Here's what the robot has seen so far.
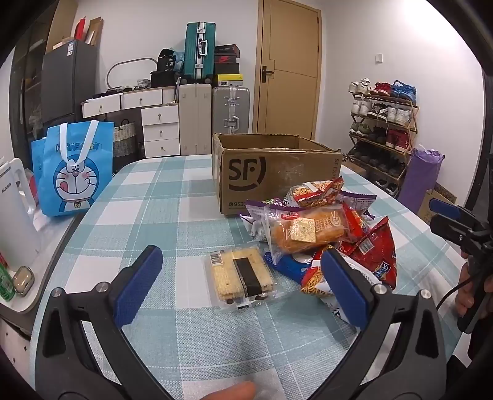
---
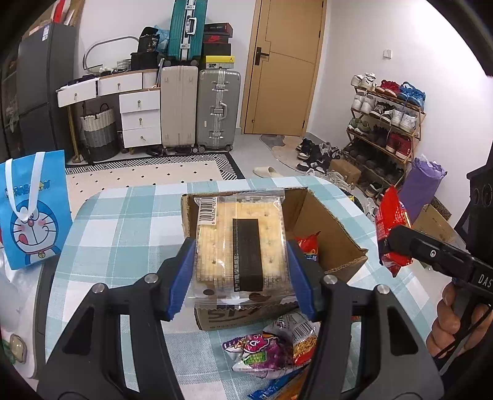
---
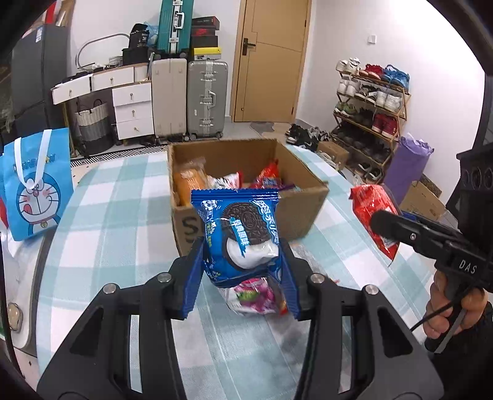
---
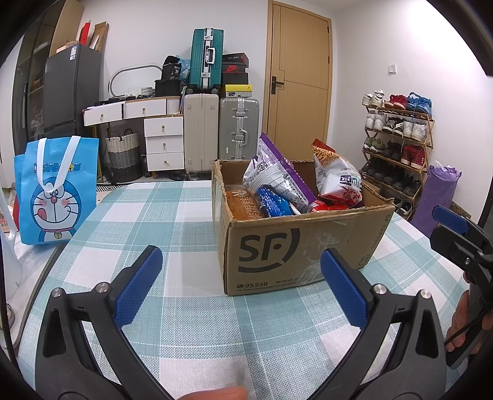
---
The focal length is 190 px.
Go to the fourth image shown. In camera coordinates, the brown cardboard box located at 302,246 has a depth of 16.2 cm.
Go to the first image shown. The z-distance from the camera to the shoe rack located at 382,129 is 135.4 cm.
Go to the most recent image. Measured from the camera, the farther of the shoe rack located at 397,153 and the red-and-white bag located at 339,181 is the shoe rack.
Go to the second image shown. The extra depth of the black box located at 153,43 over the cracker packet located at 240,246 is 93.1 cm.
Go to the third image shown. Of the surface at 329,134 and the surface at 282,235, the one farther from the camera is the surface at 329,134.
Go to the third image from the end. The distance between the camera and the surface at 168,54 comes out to 116.7 cm.
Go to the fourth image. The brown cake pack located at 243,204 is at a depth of 21.1 cm.
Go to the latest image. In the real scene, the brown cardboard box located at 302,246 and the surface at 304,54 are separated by 264.2 cm, point to point.
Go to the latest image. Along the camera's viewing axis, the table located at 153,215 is 32.6 cm out.
